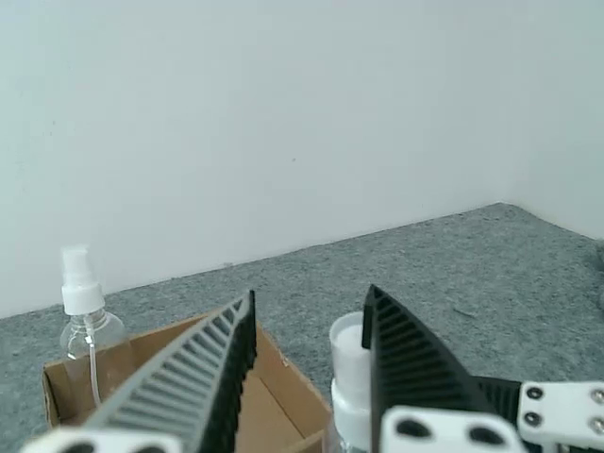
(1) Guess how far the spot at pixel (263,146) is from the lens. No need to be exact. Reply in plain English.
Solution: The camera sees the spot at pixel (263,146) at a depth of 52 cm.
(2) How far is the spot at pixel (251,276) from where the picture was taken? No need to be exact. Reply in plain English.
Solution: The z-distance from the camera to the spot at pixel (251,276) is 54 cm.
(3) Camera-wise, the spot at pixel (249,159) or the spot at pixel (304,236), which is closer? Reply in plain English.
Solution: Looking at the spot at pixel (249,159) and the spot at pixel (304,236), what sits nearer the lens is the spot at pixel (249,159).
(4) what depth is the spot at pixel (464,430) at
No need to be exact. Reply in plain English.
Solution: The estimated depth of the spot at pixel (464,430) from the camera is 7 cm.
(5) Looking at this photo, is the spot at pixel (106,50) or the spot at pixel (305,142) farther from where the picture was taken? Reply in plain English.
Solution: Of the pair the spot at pixel (106,50) and the spot at pixel (305,142), the one farther out is the spot at pixel (305,142).
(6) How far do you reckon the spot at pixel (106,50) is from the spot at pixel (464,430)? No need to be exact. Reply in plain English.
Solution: Measured point to point, the spot at pixel (106,50) and the spot at pixel (464,430) are 45 cm apart.
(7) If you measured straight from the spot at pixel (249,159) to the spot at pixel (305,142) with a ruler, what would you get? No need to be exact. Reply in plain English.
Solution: The vector from the spot at pixel (249,159) to the spot at pixel (305,142) has a length of 8 cm.
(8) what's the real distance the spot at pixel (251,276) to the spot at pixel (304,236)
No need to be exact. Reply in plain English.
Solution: The estimated distance from the spot at pixel (304,236) to the spot at pixel (251,276) is 11 cm.
